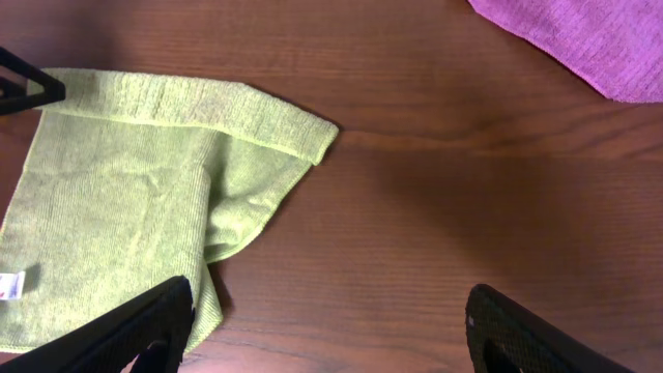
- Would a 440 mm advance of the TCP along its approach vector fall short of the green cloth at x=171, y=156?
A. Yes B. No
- B. No
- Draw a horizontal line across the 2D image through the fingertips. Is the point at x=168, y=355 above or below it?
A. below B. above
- A. below
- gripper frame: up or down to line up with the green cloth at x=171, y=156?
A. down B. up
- A. down
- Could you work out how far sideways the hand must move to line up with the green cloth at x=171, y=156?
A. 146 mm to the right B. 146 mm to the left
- B. 146 mm to the left
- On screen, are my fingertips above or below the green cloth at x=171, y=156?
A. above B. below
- B. below
